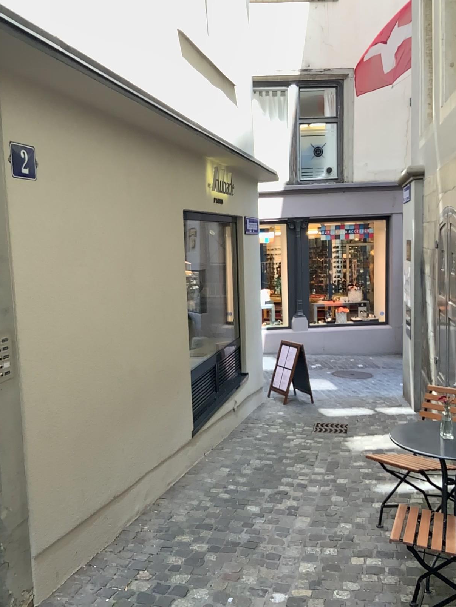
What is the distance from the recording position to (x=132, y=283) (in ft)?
12.9

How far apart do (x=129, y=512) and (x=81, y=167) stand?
7.13 ft

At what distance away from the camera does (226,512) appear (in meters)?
4.10

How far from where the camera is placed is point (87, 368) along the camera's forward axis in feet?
11.0

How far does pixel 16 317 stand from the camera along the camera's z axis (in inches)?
104

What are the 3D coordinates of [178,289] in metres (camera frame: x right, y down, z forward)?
(-0.39, -0.11, 4.76)

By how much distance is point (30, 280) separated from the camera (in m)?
2.80

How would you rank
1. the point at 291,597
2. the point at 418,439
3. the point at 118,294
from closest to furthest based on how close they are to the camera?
the point at 291,597
the point at 418,439
the point at 118,294

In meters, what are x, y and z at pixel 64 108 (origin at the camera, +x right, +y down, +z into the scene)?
(-0.84, -1.00, 3.14)

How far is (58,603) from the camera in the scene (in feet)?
9.39

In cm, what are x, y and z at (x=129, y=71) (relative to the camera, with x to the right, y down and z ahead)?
(-64, -151, 399)

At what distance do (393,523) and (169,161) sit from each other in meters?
3.17

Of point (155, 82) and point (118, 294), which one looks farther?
point (155, 82)

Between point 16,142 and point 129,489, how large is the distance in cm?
231

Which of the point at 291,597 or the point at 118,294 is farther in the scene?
the point at 118,294

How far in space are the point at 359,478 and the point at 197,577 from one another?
2017mm

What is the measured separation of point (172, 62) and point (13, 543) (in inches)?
146

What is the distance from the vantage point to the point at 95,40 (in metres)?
3.54

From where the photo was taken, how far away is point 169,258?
464 centimetres

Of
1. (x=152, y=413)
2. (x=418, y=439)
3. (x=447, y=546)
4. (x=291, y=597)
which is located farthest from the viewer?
(x=152, y=413)

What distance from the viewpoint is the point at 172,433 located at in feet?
15.5

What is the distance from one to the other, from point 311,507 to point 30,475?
2.17 m

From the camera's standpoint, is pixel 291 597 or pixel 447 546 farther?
pixel 291 597
